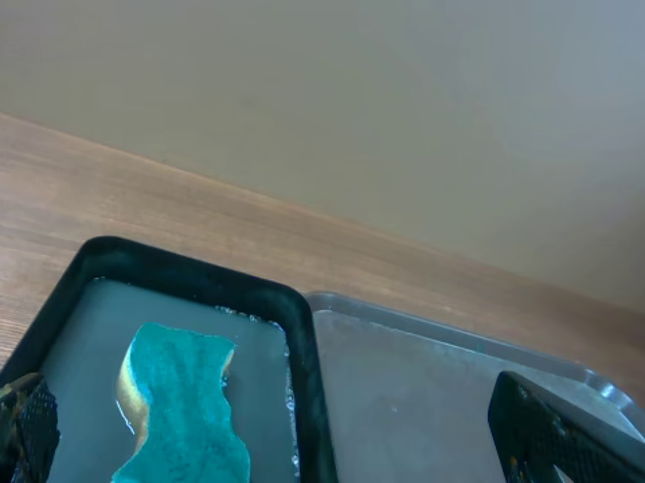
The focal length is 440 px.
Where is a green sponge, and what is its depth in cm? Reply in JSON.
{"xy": [190, 450], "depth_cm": 22.6}
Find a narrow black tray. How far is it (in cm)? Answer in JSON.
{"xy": [113, 259], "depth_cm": 35.1}
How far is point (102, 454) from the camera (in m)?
0.241
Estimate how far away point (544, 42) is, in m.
0.545
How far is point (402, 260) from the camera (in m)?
0.614
